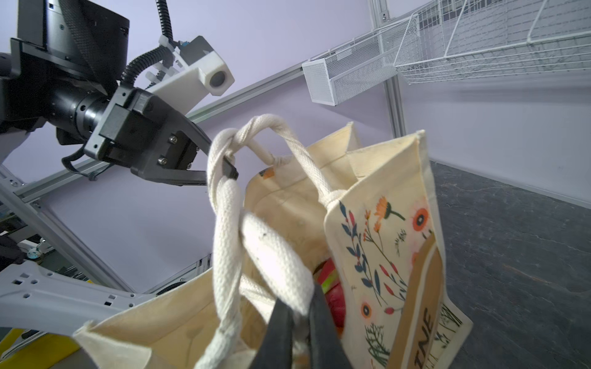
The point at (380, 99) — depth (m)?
About 0.714m
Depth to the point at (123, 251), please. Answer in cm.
About 60.3cm
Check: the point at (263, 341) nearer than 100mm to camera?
Yes
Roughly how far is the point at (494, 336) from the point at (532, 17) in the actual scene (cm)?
About 47.9cm
